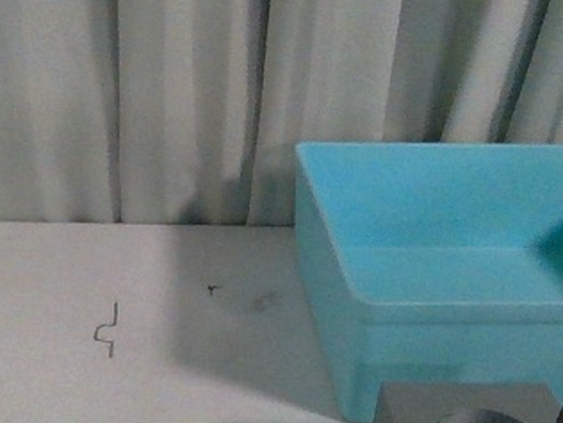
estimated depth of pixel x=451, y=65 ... 25.1 inches
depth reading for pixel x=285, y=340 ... 21.1 inches
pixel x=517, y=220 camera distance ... 26.7 inches
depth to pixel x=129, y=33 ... 22.6 inches
